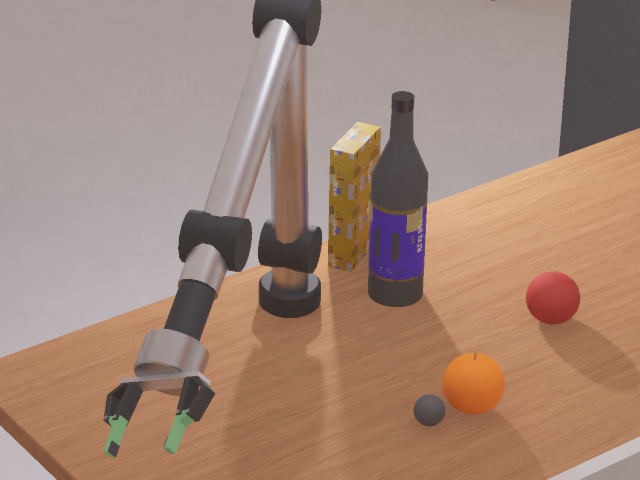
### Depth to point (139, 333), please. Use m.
2.76m.

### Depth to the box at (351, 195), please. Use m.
2.85m.

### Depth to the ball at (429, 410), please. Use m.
2.57m.

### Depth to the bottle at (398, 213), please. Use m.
2.76m.

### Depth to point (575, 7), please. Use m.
4.11m.

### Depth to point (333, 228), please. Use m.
2.89m.

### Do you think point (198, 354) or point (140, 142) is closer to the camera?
Point (198, 354).

